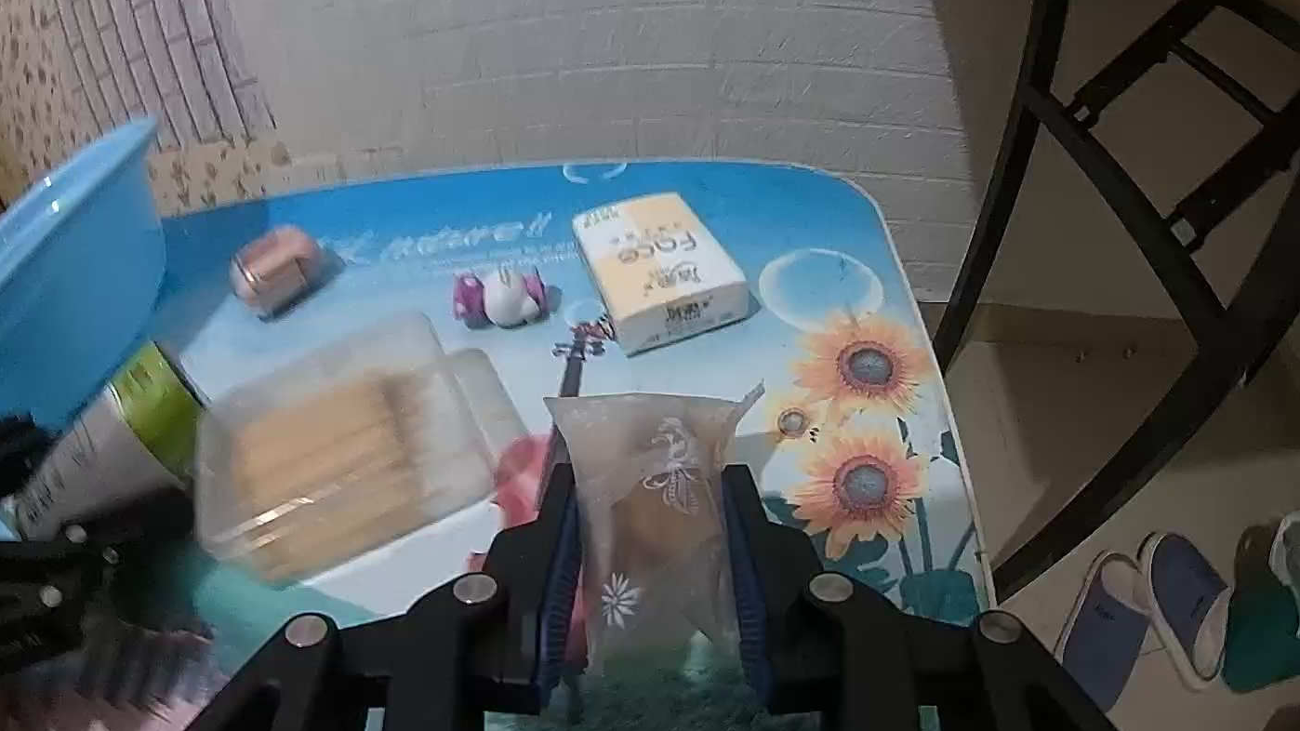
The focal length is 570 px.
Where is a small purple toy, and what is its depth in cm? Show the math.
Position in the image: (509, 295)
Opposite edges: (453, 299), (546, 295)
Span in the image = sqrt((546 - 453)^2 + (299 - 295)^2) = 93 px
Physical span ≈ 3.5 cm
Distance from the camera = focal length * physical span / span in the image = 570 * 3.5 / 93 = 21.5 cm
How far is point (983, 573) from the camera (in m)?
0.127
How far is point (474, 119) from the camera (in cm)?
72.8
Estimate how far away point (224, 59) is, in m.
0.657
